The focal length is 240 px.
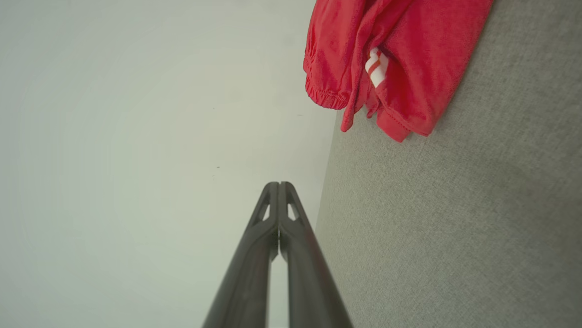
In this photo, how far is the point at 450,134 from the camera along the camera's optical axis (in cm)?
15.2

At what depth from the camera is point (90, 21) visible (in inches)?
16.90

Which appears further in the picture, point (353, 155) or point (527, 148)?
point (353, 155)

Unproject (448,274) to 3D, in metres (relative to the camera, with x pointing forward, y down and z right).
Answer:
(0.153, 0.070, 0.100)

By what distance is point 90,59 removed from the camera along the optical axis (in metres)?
0.46

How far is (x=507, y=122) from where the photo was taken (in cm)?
11.8

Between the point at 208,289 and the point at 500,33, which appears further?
the point at 208,289

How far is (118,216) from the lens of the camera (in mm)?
638

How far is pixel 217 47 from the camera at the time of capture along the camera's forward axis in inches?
19.07

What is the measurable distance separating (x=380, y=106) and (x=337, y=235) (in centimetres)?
20.7

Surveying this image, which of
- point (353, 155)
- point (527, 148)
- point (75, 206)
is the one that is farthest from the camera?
point (75, 206)

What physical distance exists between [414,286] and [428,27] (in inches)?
7.04

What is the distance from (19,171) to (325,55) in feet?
2.54

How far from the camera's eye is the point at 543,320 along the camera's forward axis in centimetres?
10.3

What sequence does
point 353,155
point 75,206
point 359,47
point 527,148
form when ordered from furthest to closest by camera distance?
point 75,206
point 353,155
point 359,47
point 527,148

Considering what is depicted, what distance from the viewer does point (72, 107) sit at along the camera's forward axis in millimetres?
497

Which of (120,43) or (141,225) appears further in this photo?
(141,225)

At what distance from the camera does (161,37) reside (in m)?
0.46

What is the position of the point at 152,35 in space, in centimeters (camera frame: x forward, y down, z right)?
(45.9, -25.0, -26.9)

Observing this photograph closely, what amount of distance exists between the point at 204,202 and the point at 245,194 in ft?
0.37

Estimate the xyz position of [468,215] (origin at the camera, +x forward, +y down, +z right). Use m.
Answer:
(0.140, 0.029, 0.102)

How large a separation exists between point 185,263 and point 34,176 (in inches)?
17.67

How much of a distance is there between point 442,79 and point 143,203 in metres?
0.70
